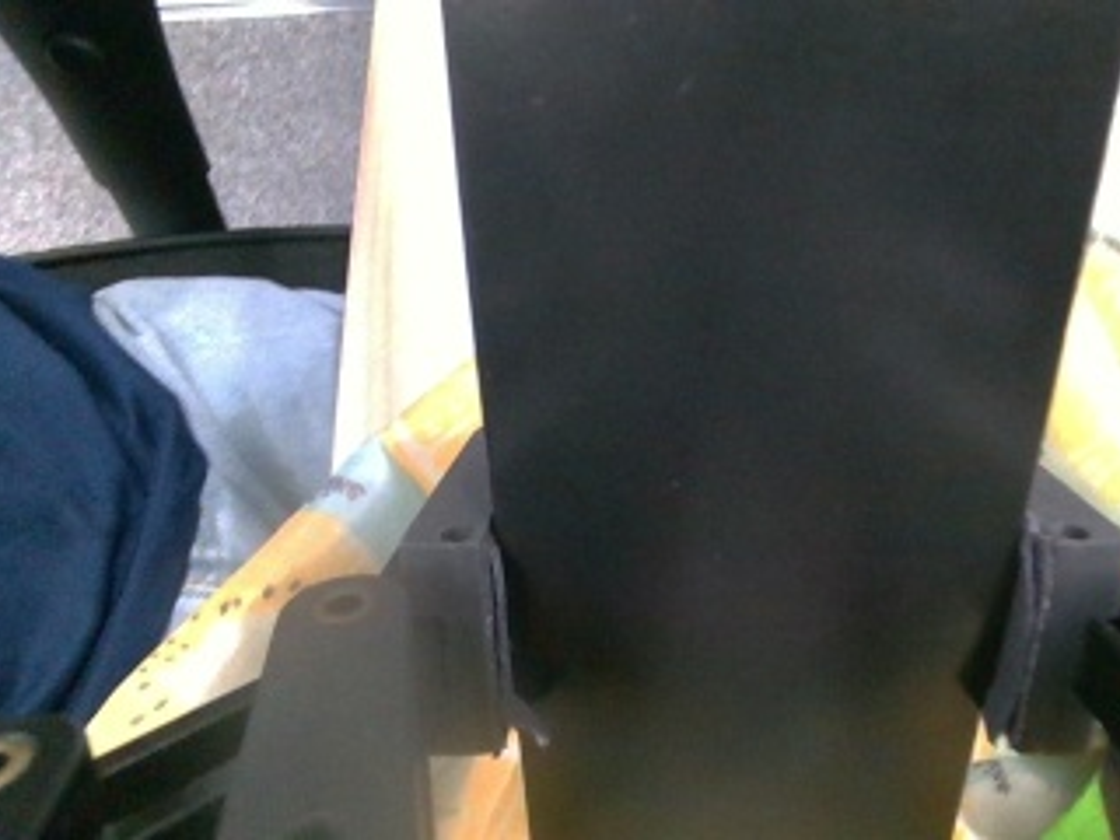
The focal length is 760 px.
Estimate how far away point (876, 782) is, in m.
0.088
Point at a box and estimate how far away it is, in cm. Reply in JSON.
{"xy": [785, 351], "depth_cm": 6.7}
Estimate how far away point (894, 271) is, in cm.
6.4
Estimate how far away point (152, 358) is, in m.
0.326
